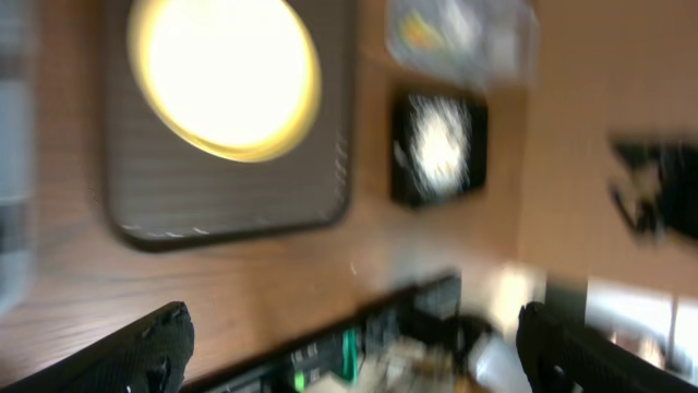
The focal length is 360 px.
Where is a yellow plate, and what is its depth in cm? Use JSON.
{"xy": [224, 54], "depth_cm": 36.6}
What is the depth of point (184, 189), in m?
0.353
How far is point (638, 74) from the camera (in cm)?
78.4
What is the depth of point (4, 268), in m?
0.197
